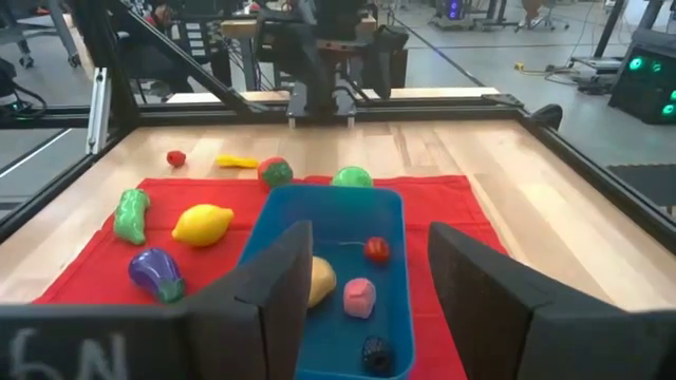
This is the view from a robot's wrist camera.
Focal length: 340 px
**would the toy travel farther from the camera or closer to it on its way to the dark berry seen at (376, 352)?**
Closer

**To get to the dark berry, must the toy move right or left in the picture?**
Right

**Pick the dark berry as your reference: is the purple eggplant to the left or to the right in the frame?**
Left

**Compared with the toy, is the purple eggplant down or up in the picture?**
Down

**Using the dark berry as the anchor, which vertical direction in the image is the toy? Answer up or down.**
Up

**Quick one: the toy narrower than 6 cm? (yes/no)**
Yes

